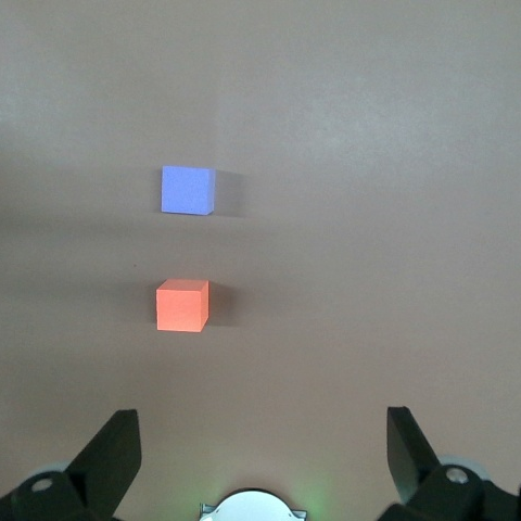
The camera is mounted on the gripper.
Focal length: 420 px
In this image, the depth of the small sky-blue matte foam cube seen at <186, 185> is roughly 54.3 centimetres.
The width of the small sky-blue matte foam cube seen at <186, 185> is 6.5 centimetres.
